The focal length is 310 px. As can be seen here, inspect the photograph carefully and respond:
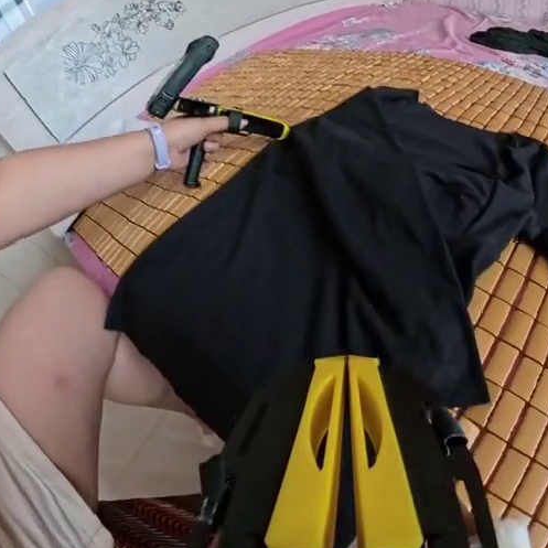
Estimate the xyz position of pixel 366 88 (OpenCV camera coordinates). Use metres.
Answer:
(0.160, -0.377, 0.560)

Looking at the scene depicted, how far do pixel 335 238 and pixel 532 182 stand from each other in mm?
294

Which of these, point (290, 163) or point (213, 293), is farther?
point (290, 163)

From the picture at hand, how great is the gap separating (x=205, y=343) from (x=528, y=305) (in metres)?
0.357

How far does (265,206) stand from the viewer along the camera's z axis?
1.411 feet

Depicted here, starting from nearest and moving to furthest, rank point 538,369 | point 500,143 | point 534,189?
point 538,369 < point 534,189 < point 500,143

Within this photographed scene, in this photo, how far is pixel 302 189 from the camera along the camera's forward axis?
0.423 m

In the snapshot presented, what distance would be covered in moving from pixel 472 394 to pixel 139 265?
1.520ft

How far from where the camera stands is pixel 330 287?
32.3 centimetres

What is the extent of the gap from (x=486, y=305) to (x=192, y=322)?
33.0 cm

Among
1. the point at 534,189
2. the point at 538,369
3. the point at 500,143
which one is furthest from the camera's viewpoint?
the point at 500,143

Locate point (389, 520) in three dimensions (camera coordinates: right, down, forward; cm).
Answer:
(2.3, 5.1, 4.7)

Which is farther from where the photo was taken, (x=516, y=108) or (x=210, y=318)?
(x=516, y=108)

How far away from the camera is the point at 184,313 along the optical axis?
380mm

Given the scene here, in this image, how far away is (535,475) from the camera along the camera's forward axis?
15.5cm

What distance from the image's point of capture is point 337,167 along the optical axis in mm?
415

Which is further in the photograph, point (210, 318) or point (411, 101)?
point (411, 101)

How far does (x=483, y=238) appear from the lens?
11.22 inches

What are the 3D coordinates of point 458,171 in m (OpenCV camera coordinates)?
(0.232, -0.150, 0.362)

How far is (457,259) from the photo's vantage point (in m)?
0.287

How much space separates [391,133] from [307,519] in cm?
52.6

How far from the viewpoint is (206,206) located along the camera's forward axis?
482 mm

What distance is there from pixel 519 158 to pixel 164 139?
50.4 cm
